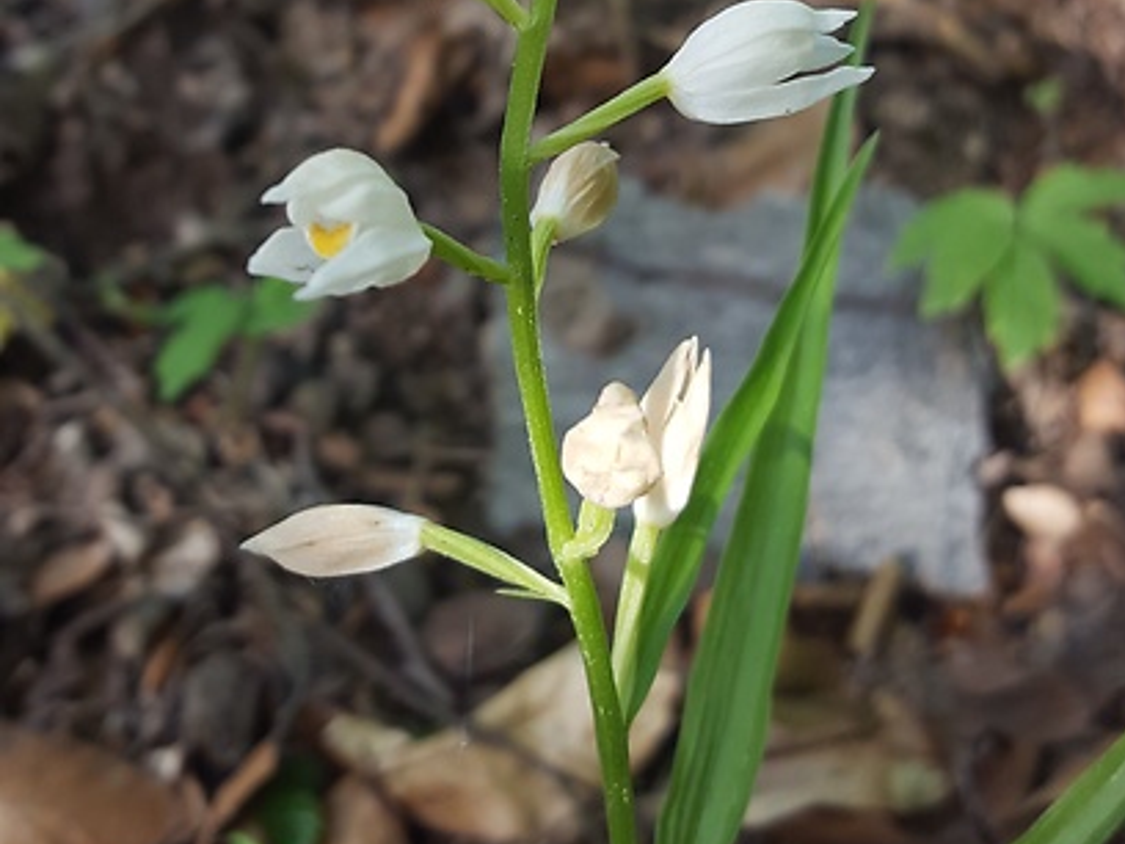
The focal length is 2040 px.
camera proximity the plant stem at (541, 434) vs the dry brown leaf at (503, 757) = plant stem
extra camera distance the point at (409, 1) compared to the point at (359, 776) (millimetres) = 131
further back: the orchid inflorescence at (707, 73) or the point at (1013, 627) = point at (1013, 627)
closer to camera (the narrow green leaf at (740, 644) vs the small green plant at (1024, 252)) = narrow green leaf
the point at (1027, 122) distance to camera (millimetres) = 376
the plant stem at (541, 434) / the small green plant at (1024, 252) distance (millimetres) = 145
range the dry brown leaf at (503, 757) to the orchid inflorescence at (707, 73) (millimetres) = 119
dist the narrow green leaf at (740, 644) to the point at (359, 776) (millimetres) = 74
